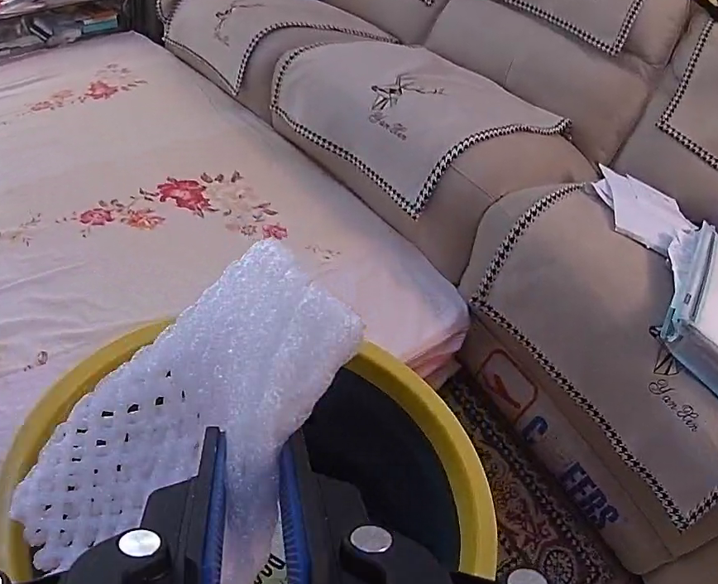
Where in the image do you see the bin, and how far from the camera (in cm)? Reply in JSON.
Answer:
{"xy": [459, 442], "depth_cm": 24.9}

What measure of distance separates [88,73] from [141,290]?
119.3 cm

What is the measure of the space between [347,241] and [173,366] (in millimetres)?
986

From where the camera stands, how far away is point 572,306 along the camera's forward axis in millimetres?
822

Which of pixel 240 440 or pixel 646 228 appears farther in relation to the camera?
pixel 646 228

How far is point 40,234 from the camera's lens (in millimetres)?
919

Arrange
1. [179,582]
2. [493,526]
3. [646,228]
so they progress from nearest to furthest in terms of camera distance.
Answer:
[179,582], [493,526], [646,228]

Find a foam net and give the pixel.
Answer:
[217,389]

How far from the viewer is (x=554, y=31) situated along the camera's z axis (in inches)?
49.12

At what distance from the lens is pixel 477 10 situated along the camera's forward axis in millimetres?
1398

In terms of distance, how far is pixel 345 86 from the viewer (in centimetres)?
113.6

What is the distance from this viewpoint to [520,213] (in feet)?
2.932

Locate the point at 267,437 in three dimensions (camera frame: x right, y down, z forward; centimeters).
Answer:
(-2.0, 3.3, 11.1)

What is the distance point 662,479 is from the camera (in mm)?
723

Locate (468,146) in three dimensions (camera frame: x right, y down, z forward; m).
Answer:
(0.228, -0.288, 0.980)

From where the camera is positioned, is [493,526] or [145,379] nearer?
[145,379]

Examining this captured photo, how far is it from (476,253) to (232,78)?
93.4cm

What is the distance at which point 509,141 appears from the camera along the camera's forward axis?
1033 mm

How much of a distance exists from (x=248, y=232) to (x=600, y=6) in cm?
114.7
